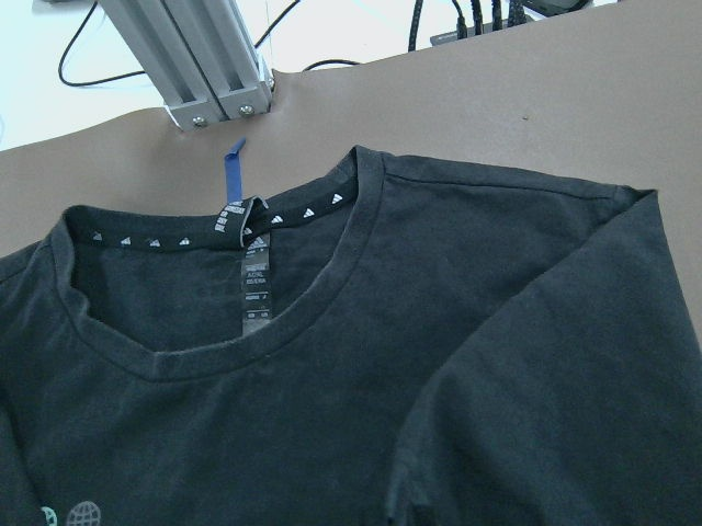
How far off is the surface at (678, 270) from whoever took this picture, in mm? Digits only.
252

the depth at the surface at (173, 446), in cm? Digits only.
25.0

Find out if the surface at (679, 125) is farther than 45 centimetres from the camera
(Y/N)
N.

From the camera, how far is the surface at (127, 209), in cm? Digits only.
32.7

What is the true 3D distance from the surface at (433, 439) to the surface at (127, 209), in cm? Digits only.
23.5

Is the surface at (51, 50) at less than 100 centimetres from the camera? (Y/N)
Y.

